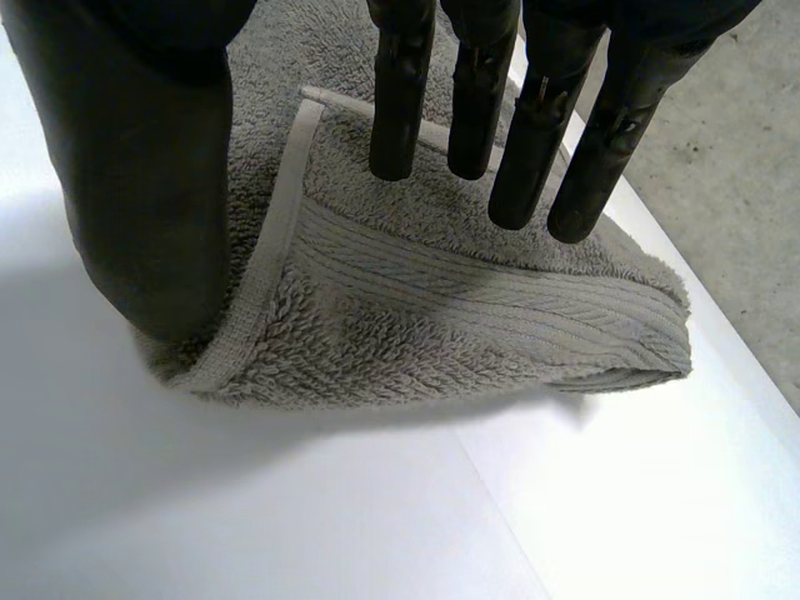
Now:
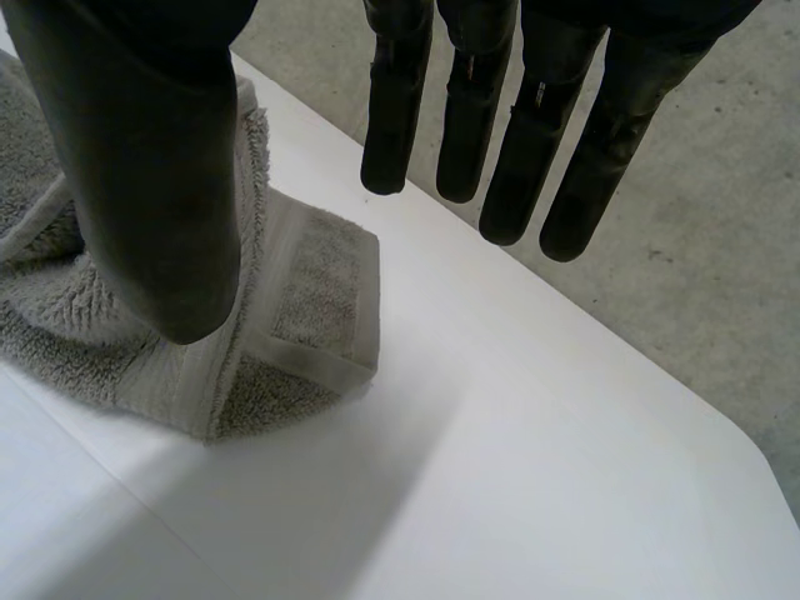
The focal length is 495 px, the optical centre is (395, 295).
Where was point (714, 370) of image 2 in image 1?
out of view
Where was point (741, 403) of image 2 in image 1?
out of view
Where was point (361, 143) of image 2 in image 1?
hidden
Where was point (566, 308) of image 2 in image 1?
[711, 306]
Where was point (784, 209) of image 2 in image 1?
out of view
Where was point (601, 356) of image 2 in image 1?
[738, 365]
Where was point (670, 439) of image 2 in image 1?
[795, 471]
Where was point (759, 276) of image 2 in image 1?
out of view
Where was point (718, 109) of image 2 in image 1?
out of view
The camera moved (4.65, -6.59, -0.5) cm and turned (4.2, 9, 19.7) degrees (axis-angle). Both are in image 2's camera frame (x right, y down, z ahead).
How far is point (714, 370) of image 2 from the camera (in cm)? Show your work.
Same point in image 1: out of view, so can't triangulate
Depth: about 59.2 cm
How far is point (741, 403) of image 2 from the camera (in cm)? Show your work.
Same point in image 1: out of view, so can't triangulate
Depth: about 59.1 cm
